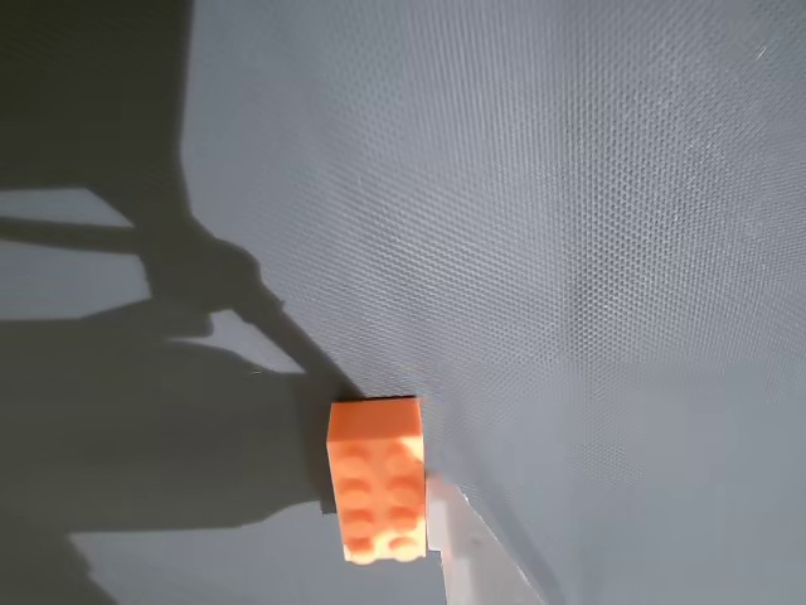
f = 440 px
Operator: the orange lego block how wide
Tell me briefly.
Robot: roughly 2.0 centimetres
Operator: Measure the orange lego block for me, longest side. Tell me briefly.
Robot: Maybe 3.8 centimetres.
